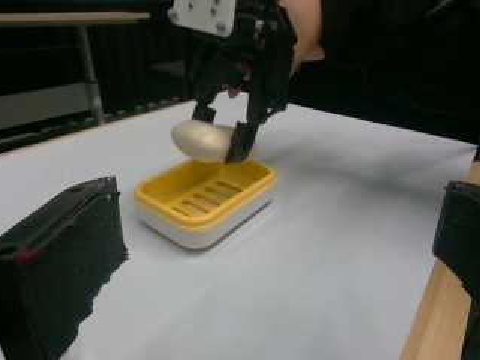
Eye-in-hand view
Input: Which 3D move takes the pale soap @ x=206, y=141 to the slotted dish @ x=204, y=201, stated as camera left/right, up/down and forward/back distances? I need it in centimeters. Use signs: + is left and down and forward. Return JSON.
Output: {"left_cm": 0.9, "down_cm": 5.3, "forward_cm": 6.4}
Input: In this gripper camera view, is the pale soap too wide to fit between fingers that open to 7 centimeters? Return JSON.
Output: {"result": false}
